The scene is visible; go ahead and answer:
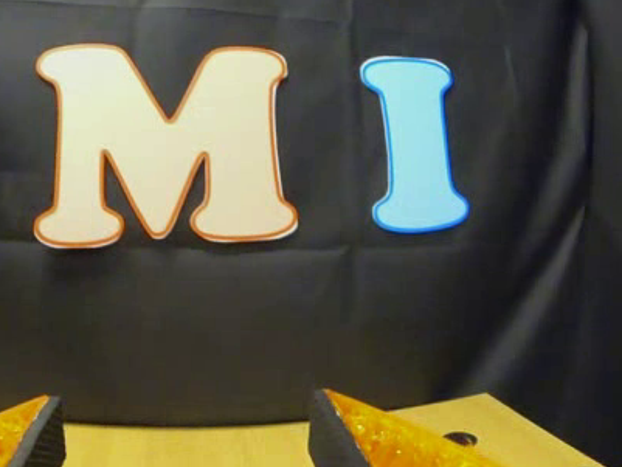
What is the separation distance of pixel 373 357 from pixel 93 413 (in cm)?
45.5

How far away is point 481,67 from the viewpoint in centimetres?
83.6

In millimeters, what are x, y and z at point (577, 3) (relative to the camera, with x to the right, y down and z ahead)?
(666, -558, 921)

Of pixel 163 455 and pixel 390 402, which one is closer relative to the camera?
pixel 163 455

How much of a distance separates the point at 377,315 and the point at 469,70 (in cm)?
50.6

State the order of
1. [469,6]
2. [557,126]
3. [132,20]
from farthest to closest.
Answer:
[557,126], [469,6], [132,20]

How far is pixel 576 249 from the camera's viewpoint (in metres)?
0.972

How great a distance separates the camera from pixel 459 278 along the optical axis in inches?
32.81

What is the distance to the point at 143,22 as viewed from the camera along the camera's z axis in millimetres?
630

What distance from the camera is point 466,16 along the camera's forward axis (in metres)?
0.825

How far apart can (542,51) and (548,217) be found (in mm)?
373

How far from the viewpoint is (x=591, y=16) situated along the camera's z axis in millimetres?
901

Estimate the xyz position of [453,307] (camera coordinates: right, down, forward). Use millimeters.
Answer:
(254, 149, 840)

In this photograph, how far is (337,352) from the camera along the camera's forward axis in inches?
30.44

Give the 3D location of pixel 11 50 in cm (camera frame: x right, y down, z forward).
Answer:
(-40.8, -28.9, 55.5)

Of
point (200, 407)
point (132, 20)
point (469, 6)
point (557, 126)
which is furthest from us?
point (557, 126)

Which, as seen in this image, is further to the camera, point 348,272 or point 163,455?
point 348,272

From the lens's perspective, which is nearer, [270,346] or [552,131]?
[270,346]

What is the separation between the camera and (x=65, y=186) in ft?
1.967

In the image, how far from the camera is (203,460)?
63.9cm

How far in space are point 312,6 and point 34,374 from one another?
787 millimetres

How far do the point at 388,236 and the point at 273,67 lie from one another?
34.2 cm

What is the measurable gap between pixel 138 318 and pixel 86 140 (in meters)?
0.295
